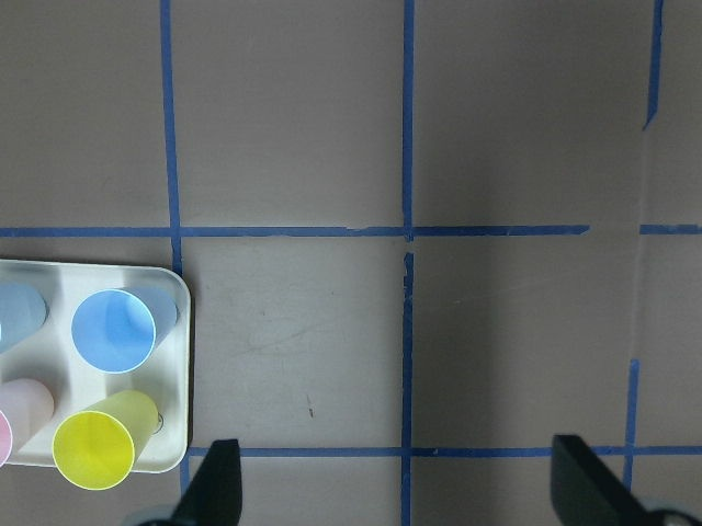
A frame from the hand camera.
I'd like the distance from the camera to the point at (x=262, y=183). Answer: 51.6 cm
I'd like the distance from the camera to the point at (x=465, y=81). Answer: 50.3 cm
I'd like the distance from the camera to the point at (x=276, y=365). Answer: 53.9 cm
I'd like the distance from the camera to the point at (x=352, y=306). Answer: 53.1 cm
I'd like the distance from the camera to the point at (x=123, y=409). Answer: 48.7 cm
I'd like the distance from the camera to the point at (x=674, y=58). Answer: 49.9 cm
